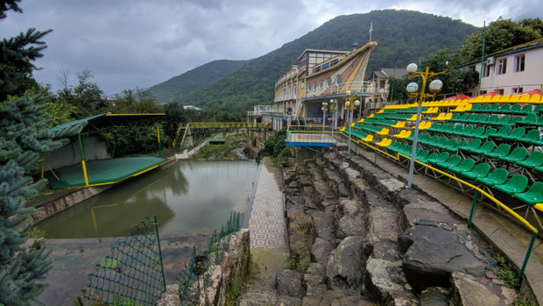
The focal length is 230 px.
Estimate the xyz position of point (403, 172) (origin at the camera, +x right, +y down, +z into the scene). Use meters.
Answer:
(4.44, 0.65, 7.66)

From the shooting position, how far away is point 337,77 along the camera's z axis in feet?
63.5

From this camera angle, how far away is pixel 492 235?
376cm

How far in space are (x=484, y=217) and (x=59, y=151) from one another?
18.6 metres

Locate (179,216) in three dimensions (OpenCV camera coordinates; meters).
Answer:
(-3.81, 2.60, 9.40)

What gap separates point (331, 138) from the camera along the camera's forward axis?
1384 centimetres

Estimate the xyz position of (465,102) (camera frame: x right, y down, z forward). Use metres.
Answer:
(9.63, -2.52, 11.30)

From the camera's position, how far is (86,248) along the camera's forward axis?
6.55 meters

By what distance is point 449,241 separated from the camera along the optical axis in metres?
3.49

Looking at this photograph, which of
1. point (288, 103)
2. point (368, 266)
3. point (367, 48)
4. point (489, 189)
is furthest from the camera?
point (288, 103)

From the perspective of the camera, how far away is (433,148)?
8195 mm

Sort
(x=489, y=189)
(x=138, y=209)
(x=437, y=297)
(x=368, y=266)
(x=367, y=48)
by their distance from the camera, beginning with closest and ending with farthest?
(x=437, y=297), (x=368, y=266), (x=489, y=189), (x=138, y=209), (x=367, y=48)

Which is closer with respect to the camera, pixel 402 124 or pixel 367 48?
pixel 402 124

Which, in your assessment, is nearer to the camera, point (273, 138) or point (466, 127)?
point (466, 127)

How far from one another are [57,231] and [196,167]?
10051 millimetres

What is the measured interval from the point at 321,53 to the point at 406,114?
16257mm

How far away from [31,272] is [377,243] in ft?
16.9

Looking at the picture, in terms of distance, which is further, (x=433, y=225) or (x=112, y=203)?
(x=112, y=203)

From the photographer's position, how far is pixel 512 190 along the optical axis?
4.21 metres

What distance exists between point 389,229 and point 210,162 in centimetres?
1687

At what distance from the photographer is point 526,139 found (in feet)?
18.7

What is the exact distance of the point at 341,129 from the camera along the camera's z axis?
17.0 m

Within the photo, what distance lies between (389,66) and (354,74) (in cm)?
4195
